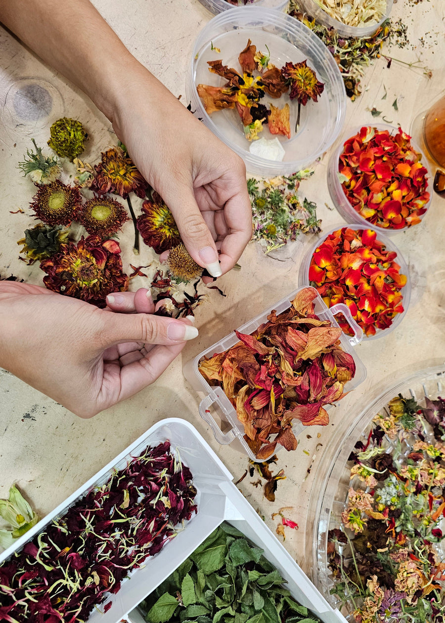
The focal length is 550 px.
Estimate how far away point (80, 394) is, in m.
0.351
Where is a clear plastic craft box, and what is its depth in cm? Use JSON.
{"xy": [220, 399], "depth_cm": 38.1}
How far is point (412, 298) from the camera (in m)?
0.470
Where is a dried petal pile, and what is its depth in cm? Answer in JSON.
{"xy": [282, 374], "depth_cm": 36.0}
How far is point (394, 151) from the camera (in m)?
0.440
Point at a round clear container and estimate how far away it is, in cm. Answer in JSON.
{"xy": [281, 52], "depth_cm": 46.2}
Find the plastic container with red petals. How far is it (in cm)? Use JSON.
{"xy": [370, 273], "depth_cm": 41.7}
